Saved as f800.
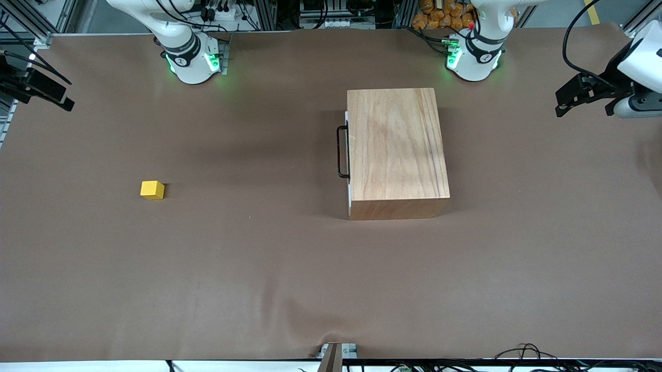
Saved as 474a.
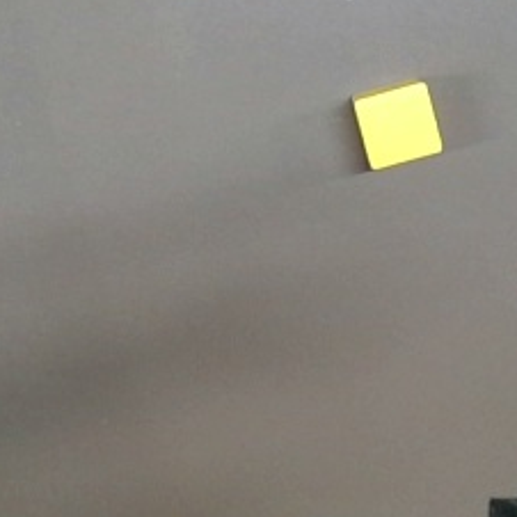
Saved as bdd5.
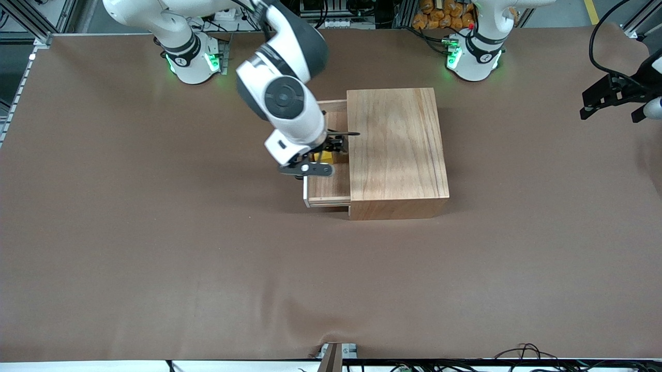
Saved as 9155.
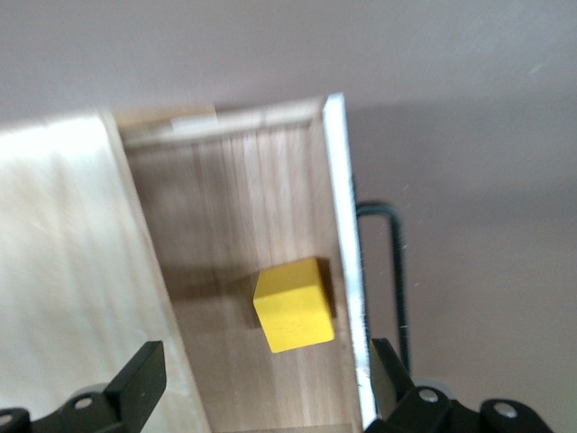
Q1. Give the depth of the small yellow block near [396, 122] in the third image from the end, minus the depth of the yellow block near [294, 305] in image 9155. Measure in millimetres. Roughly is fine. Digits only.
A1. 364

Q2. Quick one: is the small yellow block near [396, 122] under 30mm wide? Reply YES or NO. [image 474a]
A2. NO

